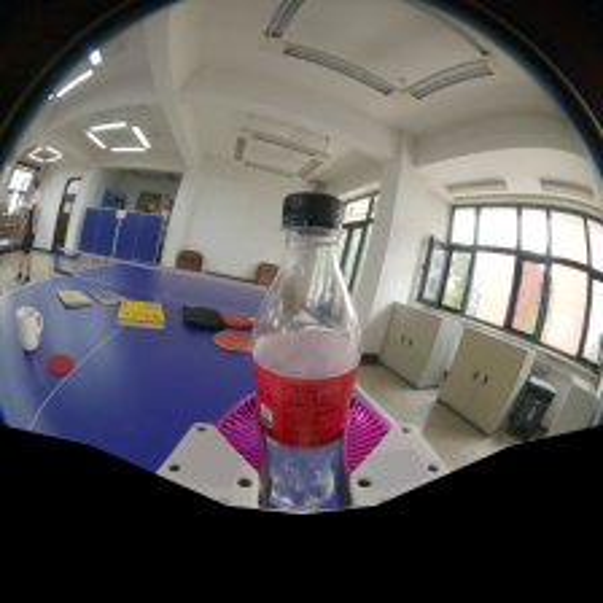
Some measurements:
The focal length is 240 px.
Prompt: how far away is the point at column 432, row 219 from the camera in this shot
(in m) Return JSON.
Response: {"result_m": 3.482}

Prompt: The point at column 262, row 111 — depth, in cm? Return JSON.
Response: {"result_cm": 236.5}

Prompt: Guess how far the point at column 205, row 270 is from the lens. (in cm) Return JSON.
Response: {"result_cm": 603.1}

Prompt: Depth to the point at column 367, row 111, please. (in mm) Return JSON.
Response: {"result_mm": 2547}

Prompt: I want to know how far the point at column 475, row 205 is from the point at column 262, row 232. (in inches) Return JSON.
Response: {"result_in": 207.9}

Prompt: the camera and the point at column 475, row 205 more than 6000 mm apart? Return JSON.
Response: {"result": false}

